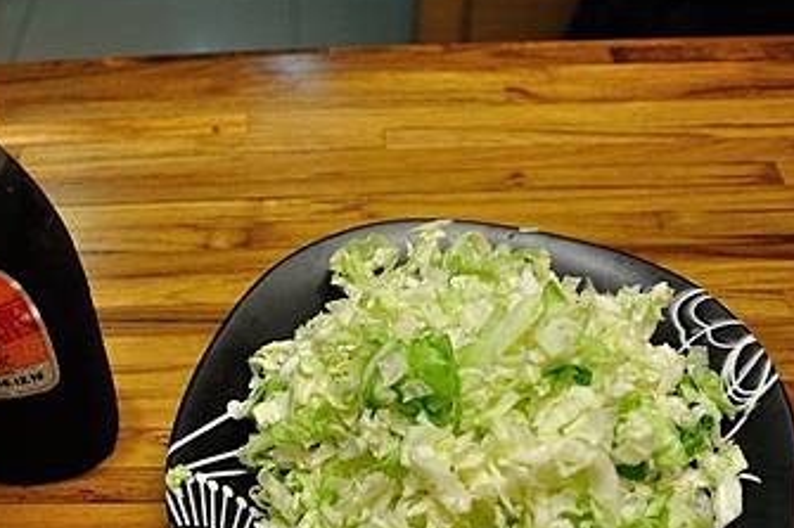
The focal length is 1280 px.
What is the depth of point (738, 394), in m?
0.517
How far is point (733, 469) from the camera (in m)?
0.487
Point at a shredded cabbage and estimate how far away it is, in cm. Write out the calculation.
Pixel: (487, 465)
Endpoints: (235, 408), (724, 526)
Apparent size = √((724 − 235)² + (526 − 408)²) = 503 px
Physical size ≈ 18.6 cm
Depth = focal length × physical size / apparent size = 1280 × 18.6 / 503 = 47.3 cm
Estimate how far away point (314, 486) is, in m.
0.489
